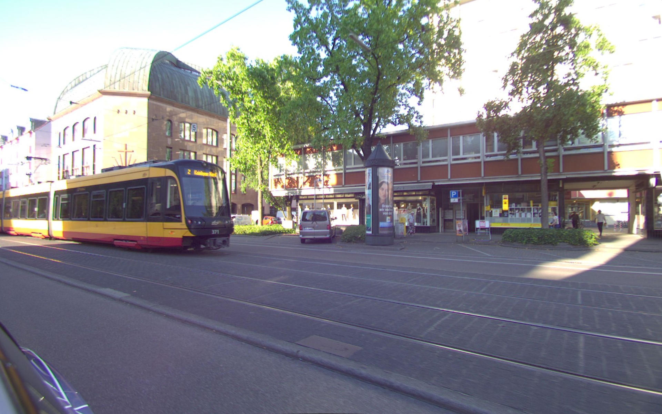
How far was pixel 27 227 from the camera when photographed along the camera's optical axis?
21.3 m

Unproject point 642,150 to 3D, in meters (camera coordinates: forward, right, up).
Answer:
(19.35, 17.80, 3.02)

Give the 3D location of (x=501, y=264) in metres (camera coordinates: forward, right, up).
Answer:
(11.41, 5.82, -1.88)

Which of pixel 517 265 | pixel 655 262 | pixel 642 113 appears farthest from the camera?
pixel 642 113

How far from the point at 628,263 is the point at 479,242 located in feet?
26.0

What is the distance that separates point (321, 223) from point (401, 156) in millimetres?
11201

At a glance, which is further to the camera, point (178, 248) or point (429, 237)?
point (429, 237)

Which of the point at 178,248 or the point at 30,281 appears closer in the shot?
the point at 30,281

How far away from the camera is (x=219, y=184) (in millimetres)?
13756

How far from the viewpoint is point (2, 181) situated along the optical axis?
7181 centimetres

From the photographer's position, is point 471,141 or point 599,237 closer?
point 599,237

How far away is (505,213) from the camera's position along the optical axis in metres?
24.8

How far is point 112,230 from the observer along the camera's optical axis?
14.2 m

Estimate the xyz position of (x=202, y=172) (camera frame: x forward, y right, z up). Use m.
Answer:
(11.75, -4.20, 1.10)

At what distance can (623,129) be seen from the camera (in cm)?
1990

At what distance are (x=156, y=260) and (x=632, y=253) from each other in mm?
18775

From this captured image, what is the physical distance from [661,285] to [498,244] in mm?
10812

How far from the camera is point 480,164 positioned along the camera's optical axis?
2397 cm

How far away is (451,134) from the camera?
82.4 feet

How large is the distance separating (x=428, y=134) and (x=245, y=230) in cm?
1605

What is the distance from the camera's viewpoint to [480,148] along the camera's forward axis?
2411 centimetres

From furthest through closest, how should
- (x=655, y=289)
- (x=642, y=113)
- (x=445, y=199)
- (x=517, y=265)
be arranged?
(x=445, y=199), (x=642, y=113), (x=517, y=265), (x=655, y=289)

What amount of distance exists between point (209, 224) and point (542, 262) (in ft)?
38.1
